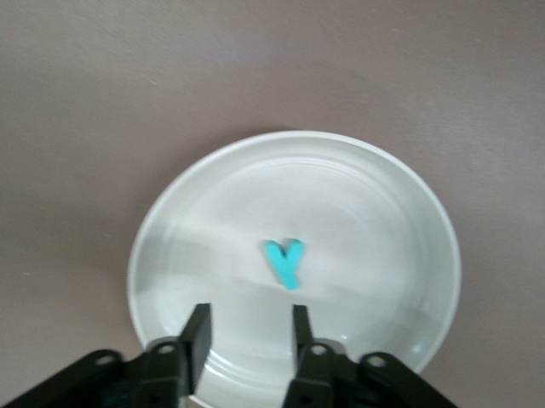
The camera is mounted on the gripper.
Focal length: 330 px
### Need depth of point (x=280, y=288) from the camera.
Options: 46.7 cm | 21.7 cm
21.7 cm

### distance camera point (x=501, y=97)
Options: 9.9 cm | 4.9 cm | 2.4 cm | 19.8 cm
19.8 cm

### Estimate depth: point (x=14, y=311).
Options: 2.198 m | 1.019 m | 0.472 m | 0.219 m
0.219 m

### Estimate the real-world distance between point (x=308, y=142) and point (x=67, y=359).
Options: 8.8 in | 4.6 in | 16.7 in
8.8 in

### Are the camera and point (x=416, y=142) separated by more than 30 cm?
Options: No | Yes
No

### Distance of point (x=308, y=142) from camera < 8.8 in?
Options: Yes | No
Yes

